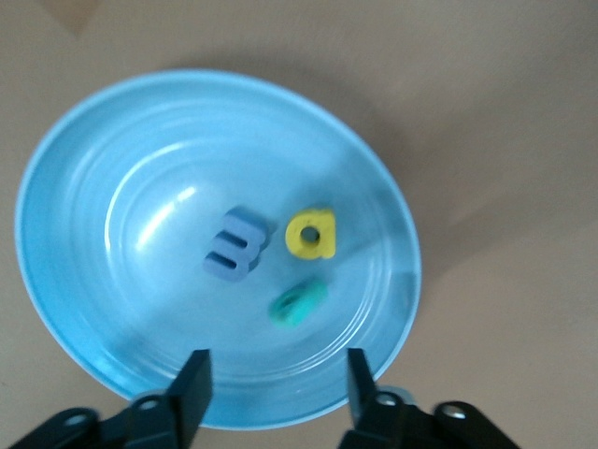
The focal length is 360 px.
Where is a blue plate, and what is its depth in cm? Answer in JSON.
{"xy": [76, 282], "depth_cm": 19.4}
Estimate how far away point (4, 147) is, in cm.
18.3
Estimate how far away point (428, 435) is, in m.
0.103
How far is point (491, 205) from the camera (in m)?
0.179
